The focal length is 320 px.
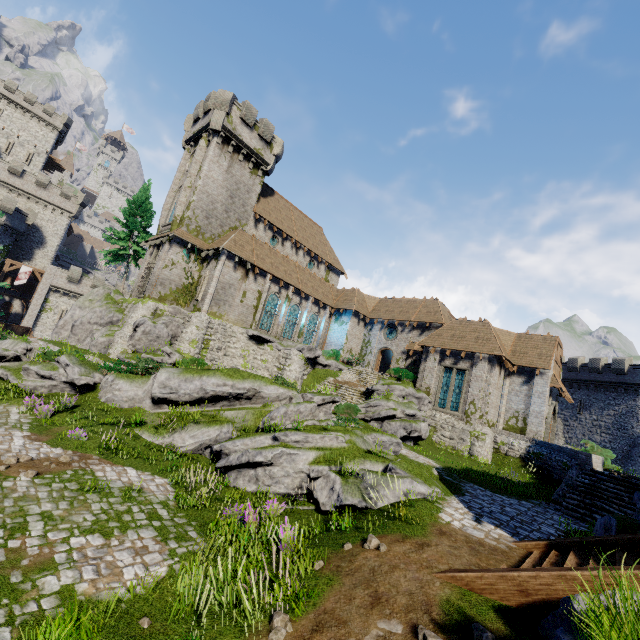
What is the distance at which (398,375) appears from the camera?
29547 millimetres

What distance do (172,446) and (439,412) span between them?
20.4 metres

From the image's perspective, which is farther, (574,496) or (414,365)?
(414,365)

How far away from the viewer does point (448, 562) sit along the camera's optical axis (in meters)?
6.52

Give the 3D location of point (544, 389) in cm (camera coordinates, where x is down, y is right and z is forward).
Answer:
(529, 1709, 2436)

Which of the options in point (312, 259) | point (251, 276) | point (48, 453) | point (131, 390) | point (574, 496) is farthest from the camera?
point (312, 259)

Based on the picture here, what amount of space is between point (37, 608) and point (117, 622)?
123 centimetres

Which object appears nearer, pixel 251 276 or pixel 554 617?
pixel 554 617

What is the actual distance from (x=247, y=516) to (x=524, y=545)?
704cm

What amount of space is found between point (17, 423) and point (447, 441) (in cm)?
2529

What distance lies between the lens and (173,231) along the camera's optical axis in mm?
27172

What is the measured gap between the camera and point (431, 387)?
27.0 m

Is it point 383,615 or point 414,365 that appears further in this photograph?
point 414,365

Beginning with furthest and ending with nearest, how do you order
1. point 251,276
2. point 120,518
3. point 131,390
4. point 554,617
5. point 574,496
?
point 251,276, point 131,390, point 574,496, point 120,518, point 554,617

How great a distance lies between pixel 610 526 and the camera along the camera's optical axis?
8.08 m

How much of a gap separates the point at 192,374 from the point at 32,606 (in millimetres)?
11259

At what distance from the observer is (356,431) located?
1395 cm

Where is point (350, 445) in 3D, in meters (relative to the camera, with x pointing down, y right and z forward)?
(5.01, 1.22, 12.77)

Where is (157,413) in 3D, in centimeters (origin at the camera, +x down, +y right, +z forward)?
(455, -790, 1556)

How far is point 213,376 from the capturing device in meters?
16.2

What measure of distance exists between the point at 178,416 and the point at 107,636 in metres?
11.1

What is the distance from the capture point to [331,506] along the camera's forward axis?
9922 mm

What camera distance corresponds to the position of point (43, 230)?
4803 cm
